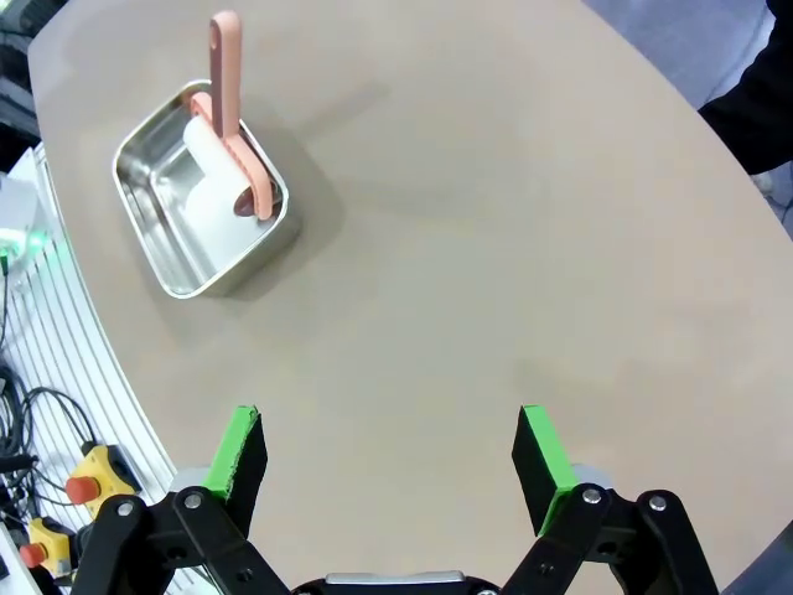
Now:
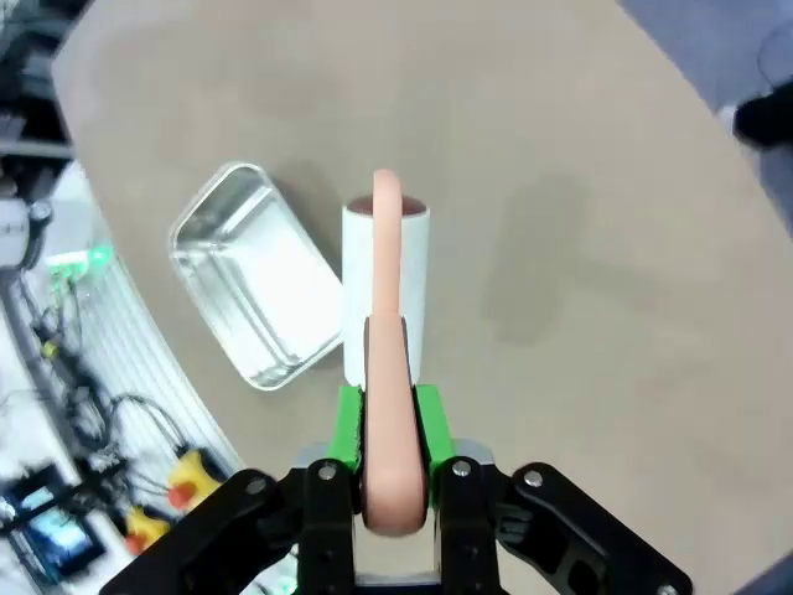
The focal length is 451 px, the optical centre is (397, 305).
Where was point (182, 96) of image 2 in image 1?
[149, 56]
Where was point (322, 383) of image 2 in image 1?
[246, 314]
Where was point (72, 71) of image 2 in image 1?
[50, 46]
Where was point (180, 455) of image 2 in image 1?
[86, 451]
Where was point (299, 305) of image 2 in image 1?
[230, 231]
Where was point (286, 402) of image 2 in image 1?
[204, 340]
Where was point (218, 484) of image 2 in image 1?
[125, 484]
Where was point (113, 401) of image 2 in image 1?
[27, 397]
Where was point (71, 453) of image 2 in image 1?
out of view
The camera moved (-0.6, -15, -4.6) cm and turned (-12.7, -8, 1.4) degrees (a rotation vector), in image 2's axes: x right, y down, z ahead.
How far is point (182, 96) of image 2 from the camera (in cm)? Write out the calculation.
In image 1: (149, 56)
Lens distortion: too large to triangulate
Estimated depth ≈ 44.7 cm
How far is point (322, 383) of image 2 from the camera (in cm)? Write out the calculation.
In image 1: (246, 314)
Lens distortion: small
With the camera's turn undone = (246, 314) rotated by (12.7, 8, -1.4) degrees = (310, 217)
Parallax in y = 217 - 383 = -166 px
Pixels from centre = 217 - 305 = -88 px
Depth = (focal length × move down - pixels from centre × move ahead) / parallax = (451 × (-15) - (-88) × (-4.6)) / (-166) = (-6765 - 404.8) / (-166) = -7169.8 / (-166) = 43.2 cm
